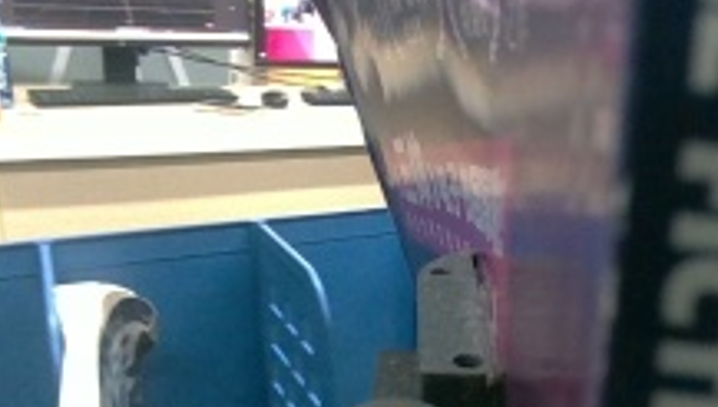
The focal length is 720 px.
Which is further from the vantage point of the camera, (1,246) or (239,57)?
(239,57)

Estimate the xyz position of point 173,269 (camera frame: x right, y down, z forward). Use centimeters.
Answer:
(-7.6, 2.8, 30.2)

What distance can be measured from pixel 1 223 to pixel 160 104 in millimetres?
435

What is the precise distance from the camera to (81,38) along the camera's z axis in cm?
174.3

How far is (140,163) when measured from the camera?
1.433 m

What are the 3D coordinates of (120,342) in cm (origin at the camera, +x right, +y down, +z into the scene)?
(-8.8, 5.2, 27.1)

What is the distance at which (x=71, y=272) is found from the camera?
11.21 inches

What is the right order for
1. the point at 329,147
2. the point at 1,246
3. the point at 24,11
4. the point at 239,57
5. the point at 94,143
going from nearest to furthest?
the point at 1,246 → the point at 94,143 → the point at 329,147 → the point at 24,11 → the point at 239,57

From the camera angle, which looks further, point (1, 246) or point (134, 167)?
point (134, 167)

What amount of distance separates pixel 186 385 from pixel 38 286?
2.94 inches

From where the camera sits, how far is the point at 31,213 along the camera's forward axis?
1393 millimetres

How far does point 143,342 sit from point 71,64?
1.773 m

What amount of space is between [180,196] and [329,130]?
0.334m

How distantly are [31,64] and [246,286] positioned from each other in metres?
1.753

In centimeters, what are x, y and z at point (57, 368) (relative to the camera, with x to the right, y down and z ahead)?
(-8.4, 4.7, 20.7)

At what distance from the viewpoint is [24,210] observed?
1389 mm

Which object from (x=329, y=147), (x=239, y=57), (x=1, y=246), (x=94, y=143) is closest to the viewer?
(x=1, y=246)

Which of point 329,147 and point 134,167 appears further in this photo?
point 329,147

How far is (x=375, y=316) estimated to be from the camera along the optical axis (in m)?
0.347

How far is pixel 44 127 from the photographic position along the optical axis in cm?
141.1

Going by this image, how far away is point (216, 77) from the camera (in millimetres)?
1973

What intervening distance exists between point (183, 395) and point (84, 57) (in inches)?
69.07

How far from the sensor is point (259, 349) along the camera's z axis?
324mm
